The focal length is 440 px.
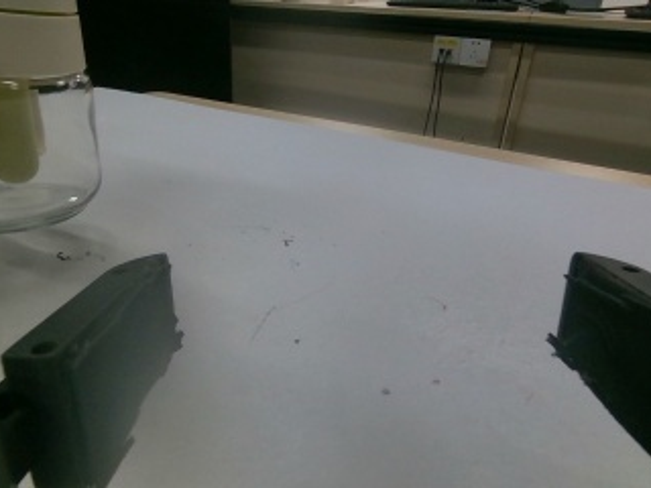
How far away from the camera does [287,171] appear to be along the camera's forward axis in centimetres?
37.8

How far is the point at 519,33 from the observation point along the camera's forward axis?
51.33 inches

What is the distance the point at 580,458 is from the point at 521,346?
0.184 ft

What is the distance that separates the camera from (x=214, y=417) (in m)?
0.17

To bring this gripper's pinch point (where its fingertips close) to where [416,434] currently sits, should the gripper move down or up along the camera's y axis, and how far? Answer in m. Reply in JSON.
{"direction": "down", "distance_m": 0.062}

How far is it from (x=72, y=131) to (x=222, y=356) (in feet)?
0.43

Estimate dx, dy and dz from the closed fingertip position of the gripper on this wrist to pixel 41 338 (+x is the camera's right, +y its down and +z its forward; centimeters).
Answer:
(-4.9, 0.5, -5.1)

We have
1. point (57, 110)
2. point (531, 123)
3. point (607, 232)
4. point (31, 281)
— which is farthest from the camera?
point (531, 123)

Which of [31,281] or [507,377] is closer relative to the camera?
[507,377]

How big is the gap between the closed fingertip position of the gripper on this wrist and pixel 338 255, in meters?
0.15

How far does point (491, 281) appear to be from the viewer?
0.816 feet

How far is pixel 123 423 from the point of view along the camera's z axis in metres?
0.07

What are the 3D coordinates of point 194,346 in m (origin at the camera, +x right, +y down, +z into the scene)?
(-0.059, 0.046, 0.199)

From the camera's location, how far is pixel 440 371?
0.19 metres

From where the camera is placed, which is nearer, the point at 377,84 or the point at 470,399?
the point at 470,399

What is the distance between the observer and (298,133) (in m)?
0.47

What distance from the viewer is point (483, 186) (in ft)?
1.20

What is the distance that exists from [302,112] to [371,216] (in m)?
1.47

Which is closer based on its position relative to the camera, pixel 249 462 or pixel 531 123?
pixel 249 462

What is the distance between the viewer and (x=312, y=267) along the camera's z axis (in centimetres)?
25.5

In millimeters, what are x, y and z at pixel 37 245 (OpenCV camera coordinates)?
(-175, 1, 267)

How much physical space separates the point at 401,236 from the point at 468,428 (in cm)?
14.3

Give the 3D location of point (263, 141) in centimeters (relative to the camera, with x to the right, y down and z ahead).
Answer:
(-6.2, -10.3, 44.2)

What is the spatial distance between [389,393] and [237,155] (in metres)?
0.29

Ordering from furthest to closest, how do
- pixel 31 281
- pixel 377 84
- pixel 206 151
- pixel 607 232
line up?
pixel 377 84, pixel 206 151, pixel 607 232, pixel 31 281

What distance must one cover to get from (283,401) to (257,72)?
66.70 inches

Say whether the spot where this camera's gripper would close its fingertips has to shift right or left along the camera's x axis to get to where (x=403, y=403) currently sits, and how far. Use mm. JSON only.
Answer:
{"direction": "right", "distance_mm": 22}
